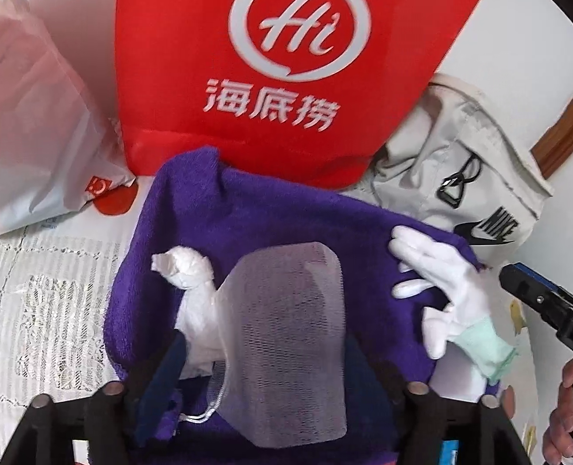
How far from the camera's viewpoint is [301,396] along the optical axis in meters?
0.103

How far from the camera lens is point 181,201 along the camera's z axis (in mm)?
186

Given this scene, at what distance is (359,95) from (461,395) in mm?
243

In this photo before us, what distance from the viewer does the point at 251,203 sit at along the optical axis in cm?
21.6

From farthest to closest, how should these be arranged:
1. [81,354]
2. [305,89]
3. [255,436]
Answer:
[305,89], [81,354], [255,436]

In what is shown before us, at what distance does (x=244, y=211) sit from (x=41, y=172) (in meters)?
0.163

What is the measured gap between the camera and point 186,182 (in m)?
0.184

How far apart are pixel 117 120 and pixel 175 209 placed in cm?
10.0

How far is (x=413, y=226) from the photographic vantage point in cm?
26.2

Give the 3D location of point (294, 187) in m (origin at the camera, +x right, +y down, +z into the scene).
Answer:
(0.007, -0.037, 0.219)

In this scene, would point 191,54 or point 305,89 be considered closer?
point 191,54

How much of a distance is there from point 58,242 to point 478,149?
391 mm

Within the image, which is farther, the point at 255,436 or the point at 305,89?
the point at 305,89

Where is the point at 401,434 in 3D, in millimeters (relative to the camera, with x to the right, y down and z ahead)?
(33, 53, 54)

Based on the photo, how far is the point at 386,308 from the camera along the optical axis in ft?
0.747

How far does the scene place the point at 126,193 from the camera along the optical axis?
20.3cm

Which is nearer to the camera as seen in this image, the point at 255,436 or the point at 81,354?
the point at 255,436

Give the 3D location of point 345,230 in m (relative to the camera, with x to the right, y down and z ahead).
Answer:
(0.055, -0.002, 0.249)

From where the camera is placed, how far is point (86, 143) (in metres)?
0.162

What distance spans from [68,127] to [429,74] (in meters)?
0.269

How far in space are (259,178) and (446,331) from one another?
201mm

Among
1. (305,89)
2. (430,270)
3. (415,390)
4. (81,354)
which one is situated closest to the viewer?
(415,390)

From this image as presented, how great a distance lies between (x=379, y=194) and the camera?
31.0 cm
